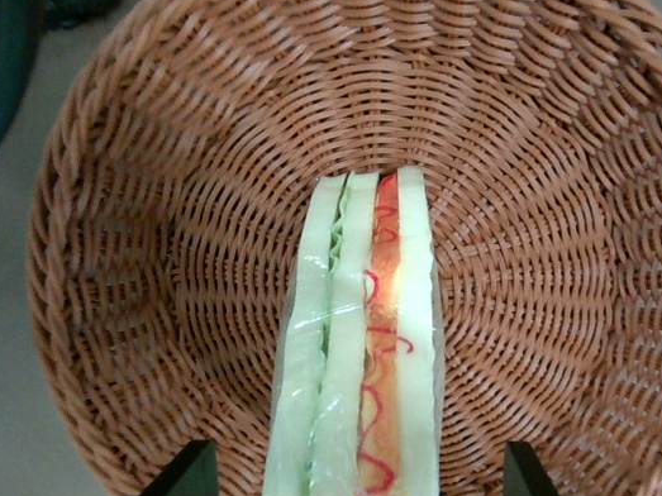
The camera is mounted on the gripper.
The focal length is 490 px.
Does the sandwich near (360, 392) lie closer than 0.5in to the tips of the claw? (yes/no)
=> No
